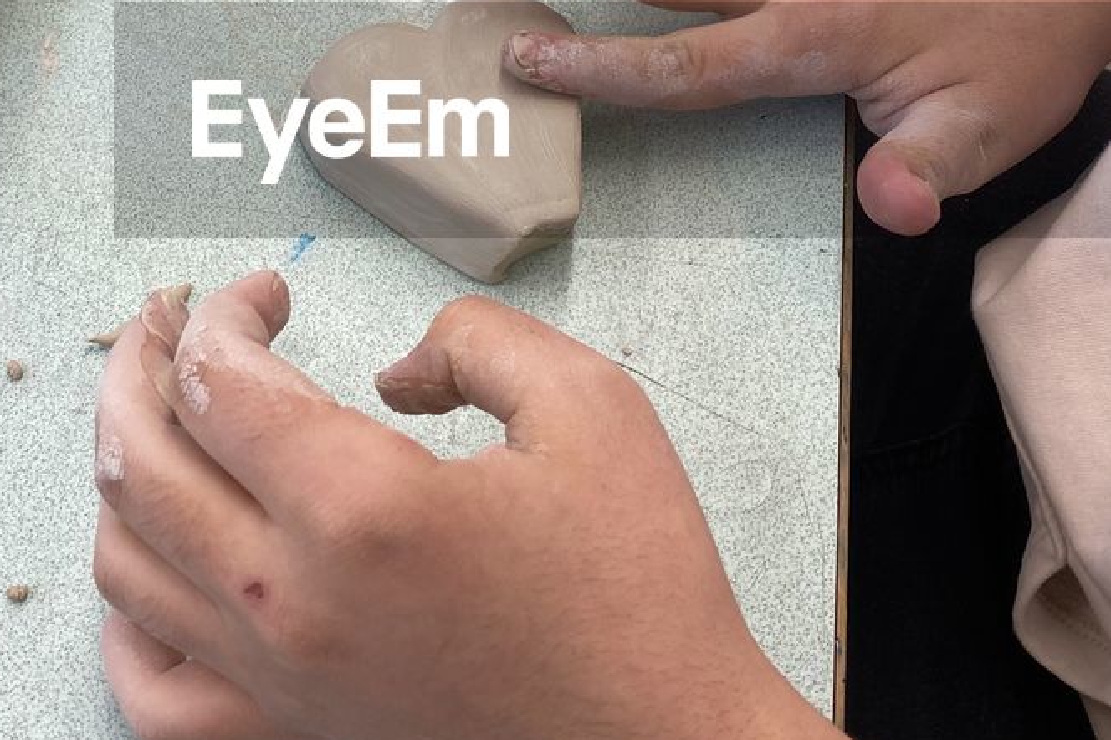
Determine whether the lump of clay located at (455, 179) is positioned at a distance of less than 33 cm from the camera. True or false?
false
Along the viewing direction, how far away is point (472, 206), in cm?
Point (472, 206) is at a depth of 74.0 cm.
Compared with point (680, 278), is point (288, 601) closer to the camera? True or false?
true
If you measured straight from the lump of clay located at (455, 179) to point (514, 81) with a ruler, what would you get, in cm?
The actual distance between the lump of clay located at (455, 179) and point (514, 81) is close to 4.7 cm.
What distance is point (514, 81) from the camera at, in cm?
The distance between the lens and point (514, 81) is 77.4 cm.
